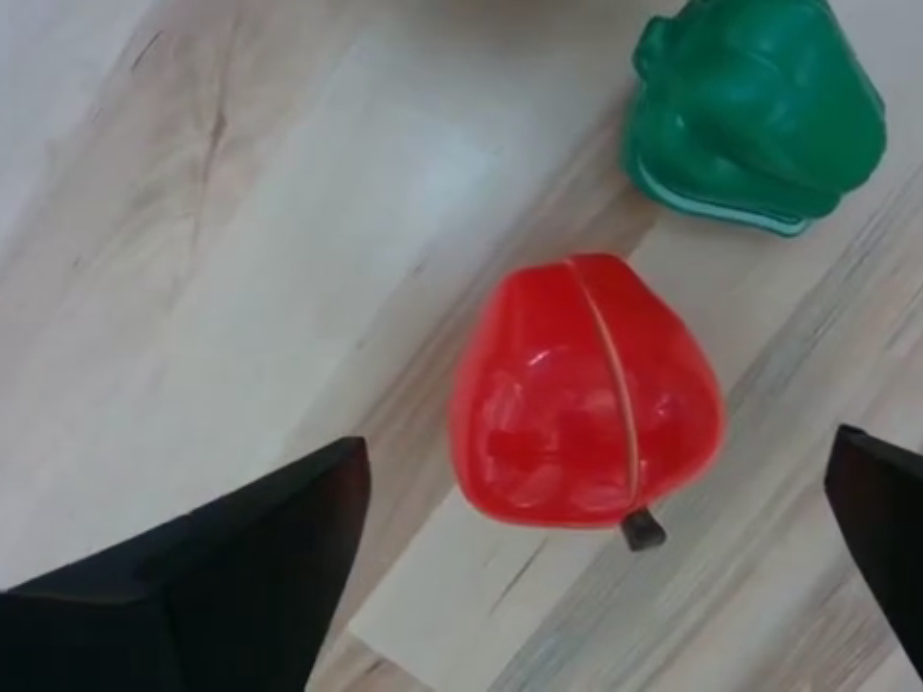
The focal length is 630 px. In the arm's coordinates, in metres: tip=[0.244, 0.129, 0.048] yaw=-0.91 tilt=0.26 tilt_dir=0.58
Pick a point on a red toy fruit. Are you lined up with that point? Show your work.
Red toy fruit: pixel (589, 404)
Going straight down, the gripper lands at: (588, 448)
Error right in the picture ≈ 0.000 m
Error up in the picture ≈ 0.009 m
Picture right, in the arm's axes = (cos(yaw), sin(yaw)) = (cos(-0.91), sin(-0.91)) = (0.614, -0.790)
Picture up, in the arm's axes = (-sin(yaw), cos(yaw)) = (0.790, 0.614)
Move = error right × picture right + error up × picture up = 0.000 × (0.614, -0.790) + 0.009 × (0.790, 0.614) = (0.007, 0.006) m
New position = tip + move = (0.244, 0.129) + (0.007, 0.006) = (0.251, 0.135) m
Length of the move = √(0.007² + 0.006²) = 0.009 m
Lined up (within 0.02 m)? 0.009 < 0.02, so yes
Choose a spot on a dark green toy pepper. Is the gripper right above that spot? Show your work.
Dark green toy pepper: pixel (754, 137)
Going straight down, the gripper lands at: (588, 448)
Error right in the picture ≈ 0.032 m
Error up in the picture ≈ 0.060 m
Picture right, in the arm's axes = (cos(yaw), sin(yaw)) = (cos(-0.91), sin(-0.91)) = (0.614, -0.790)
Picture up, in the arm's axes = (-sin(yaw), cos(yaw)) = (0.790, 0.614)
Move = error right × picture right + error up × picture up = 0.032 × (0.614, -0.790) + 0.060 × (0.790, 0.614) = (0.067, 0.012) m
New position = tip + move = (0.244, 0.129) + (0.067, 0.012) = (0.311, 0.141) m
Length of the move = √(0.067² + 0.012²) = 0.068 m
Lined up (within 0.02 m)? 0.068 ≥ 0.02, so no
